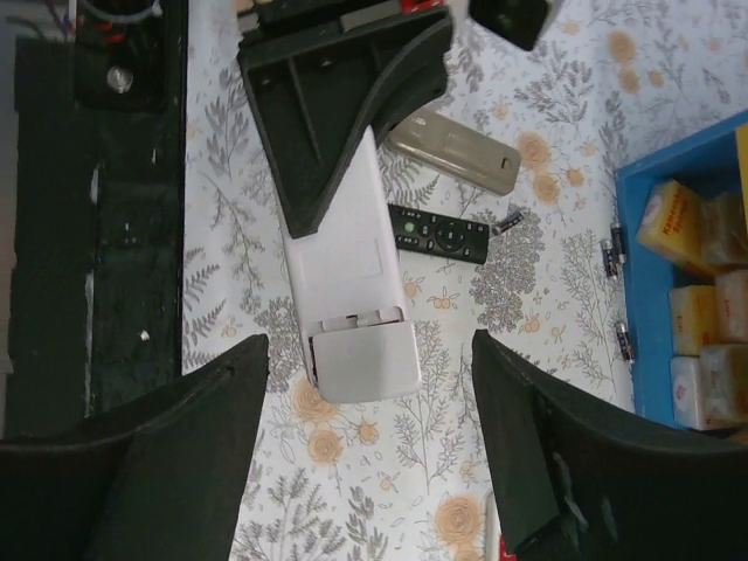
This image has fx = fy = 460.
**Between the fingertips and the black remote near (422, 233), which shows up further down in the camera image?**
the fingertips

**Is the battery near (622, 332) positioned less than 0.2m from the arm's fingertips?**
no

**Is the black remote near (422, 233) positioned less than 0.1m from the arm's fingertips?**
no

